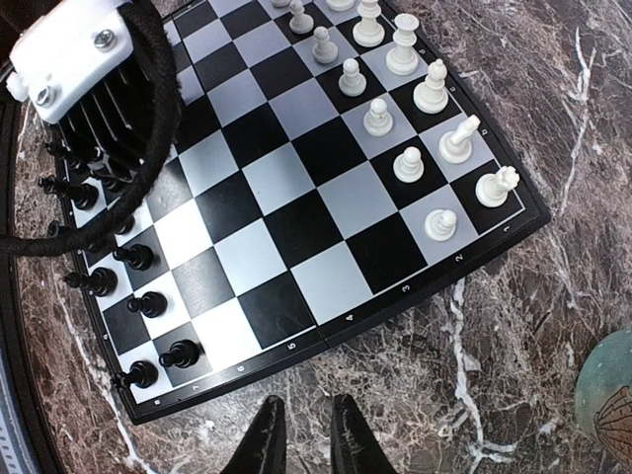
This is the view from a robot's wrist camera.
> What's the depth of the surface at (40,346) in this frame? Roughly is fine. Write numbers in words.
twenty-two centimetres
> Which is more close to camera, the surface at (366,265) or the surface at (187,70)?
the surface at (366,265)
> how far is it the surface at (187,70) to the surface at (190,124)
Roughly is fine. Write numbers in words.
five centimetres
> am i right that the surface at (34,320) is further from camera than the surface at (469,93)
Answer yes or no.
yes
